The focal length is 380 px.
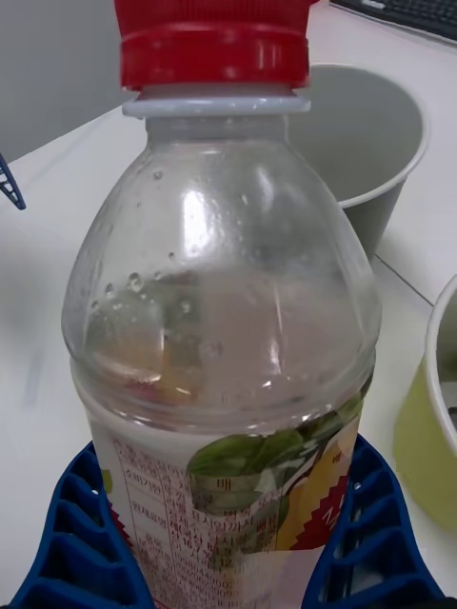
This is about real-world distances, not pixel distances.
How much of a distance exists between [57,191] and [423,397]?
69.2cm

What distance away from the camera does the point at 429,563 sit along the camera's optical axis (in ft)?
1.103

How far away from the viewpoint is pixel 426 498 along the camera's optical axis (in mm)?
310

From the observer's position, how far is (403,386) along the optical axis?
0.420m

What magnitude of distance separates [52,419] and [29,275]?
0.252 m

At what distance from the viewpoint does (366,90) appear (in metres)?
0.374

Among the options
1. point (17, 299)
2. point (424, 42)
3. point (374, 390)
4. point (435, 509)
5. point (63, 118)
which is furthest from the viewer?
point (63, 118)

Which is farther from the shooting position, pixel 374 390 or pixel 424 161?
pixel 424 161

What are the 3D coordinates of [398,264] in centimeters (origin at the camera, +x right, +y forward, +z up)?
(23.3, 49.9, 5.8)

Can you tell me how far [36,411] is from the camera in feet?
1.545

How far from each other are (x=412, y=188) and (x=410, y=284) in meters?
0.171

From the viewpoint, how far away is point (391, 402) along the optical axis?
16.26 inches

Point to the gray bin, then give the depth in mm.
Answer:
[370,143], 402 mm

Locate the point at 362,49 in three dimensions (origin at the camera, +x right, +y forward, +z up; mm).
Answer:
(287, 771, 538)

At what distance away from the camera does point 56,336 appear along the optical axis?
52.9 centimetres

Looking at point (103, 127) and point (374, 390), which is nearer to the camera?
point (374, 390)

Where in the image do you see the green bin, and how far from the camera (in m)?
(428,447), 0.234 m

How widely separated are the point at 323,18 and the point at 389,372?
0.873 meters

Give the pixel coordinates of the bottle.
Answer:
(218,315)

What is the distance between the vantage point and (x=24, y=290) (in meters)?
0.580
